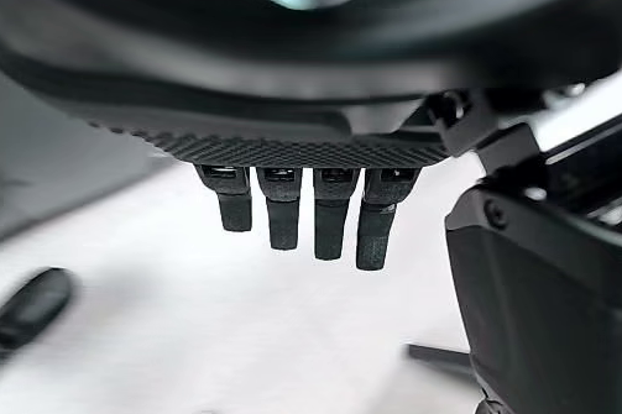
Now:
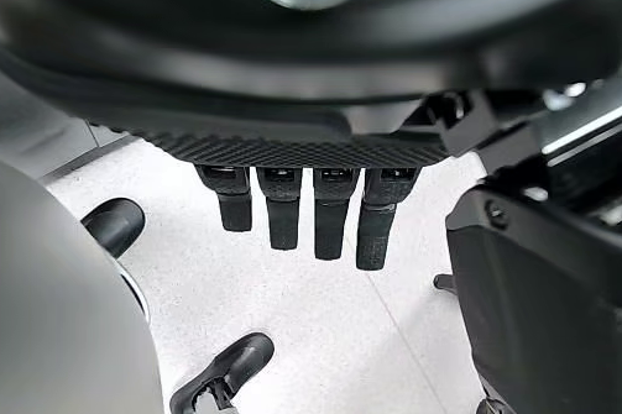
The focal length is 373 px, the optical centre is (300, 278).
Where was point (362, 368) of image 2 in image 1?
out of view
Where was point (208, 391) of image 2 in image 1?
out of view
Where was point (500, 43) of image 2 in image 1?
on the gripper
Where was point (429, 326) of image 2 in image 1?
[404, 400]
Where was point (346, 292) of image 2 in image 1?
[309, 365]
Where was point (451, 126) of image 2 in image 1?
on the gripper
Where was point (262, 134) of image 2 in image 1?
on the gripper
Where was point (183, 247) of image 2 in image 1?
[124, 323]
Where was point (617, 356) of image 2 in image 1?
on the gripper
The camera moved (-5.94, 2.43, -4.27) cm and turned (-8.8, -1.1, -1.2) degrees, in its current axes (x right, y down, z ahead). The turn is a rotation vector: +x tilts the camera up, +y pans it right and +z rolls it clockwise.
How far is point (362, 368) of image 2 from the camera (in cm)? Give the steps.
Same point in image 1: out of view, so can't triangulate
Depth by eye ≈ 70.3 cm
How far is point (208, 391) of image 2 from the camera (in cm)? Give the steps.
Same point in image 1: out of view, so can't triangulate
Depth by eye ≈ 57.0 cm
